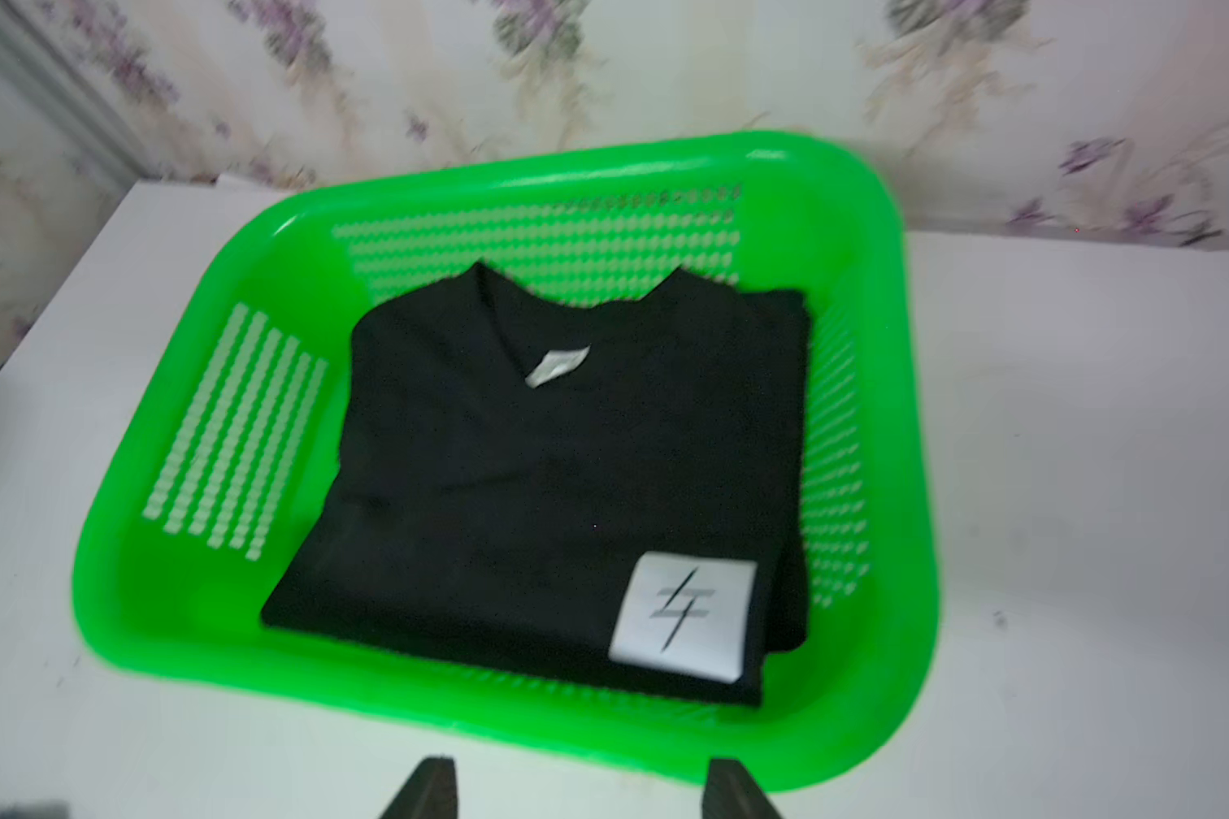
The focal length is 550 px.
How much distance separates the camera from the black t-shirt (cm)? Digits only.
29.5
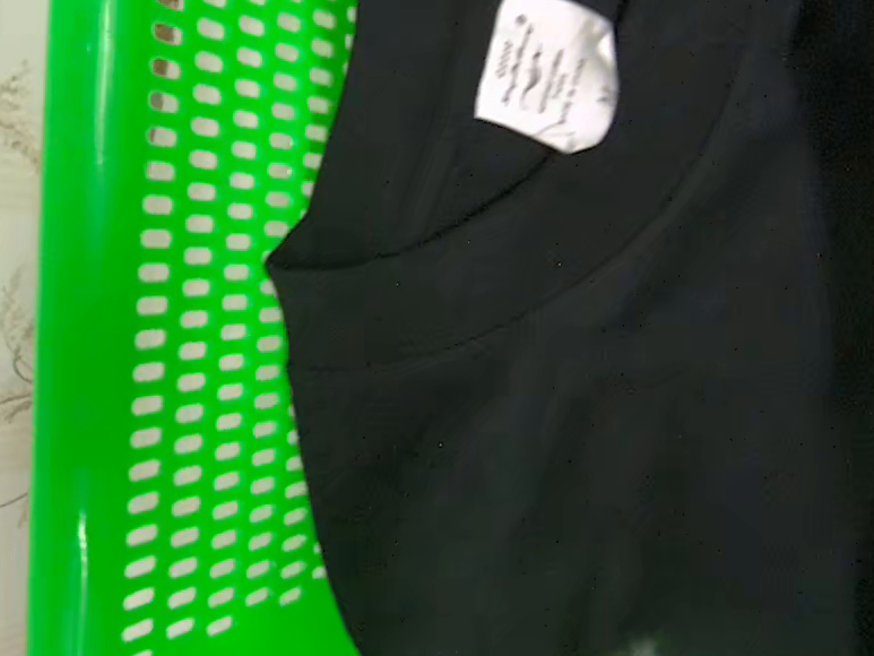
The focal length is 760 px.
How much distance separates the camera from the white label (cm)? Digits only.
17.2
